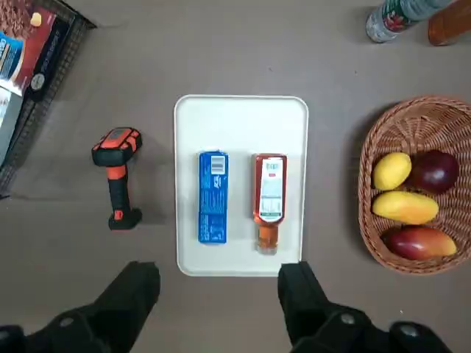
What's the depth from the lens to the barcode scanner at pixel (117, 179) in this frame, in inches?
Around 19.6 inches

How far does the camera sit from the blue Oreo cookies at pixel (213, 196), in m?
Around 0.532 meters

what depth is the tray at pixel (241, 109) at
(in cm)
Around 56.3 centimeters

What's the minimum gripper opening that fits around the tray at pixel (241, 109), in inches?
Around 10.5 inches

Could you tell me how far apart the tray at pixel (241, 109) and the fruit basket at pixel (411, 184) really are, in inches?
Around 14.7 inches

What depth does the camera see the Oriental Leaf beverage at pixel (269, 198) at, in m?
Around 0.527 meters

